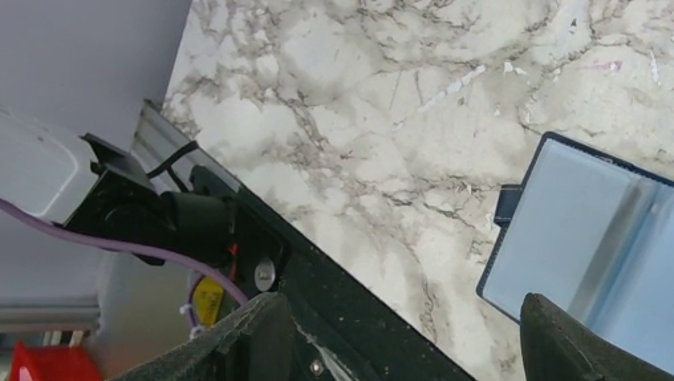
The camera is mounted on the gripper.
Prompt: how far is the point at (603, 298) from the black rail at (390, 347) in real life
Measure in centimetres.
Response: roughly 16.5 cm

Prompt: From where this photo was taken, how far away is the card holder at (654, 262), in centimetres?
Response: roughly 24.4 cm

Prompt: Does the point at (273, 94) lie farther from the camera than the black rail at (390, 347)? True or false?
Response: true

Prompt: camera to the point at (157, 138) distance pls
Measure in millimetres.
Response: roughly 744 mm

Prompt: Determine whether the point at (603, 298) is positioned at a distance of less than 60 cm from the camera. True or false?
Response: true

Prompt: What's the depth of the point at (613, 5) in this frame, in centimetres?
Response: roughly 29.2 cm

